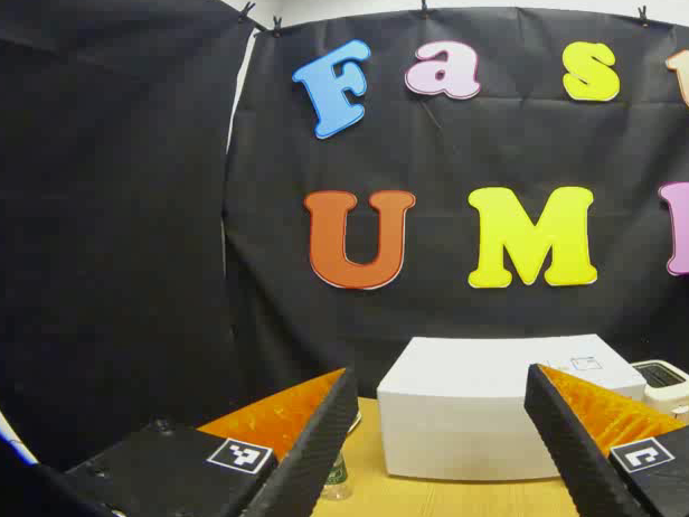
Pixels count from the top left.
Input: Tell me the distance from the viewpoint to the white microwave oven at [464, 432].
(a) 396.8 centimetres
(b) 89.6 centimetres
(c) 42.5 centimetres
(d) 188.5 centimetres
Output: (c) 42.5 centimetres
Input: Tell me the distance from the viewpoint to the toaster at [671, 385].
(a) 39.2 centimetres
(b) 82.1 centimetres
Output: (a) 39.2 centimetres
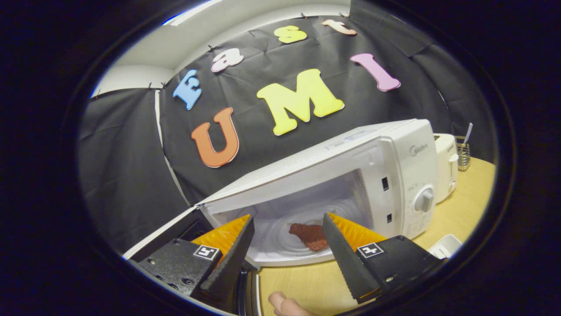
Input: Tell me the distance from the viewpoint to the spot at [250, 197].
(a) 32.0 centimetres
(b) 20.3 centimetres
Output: (b) 20.3 centimetres
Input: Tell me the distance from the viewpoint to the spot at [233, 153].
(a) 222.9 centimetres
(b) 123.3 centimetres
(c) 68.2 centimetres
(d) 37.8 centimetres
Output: (c) 68.2 centimetres
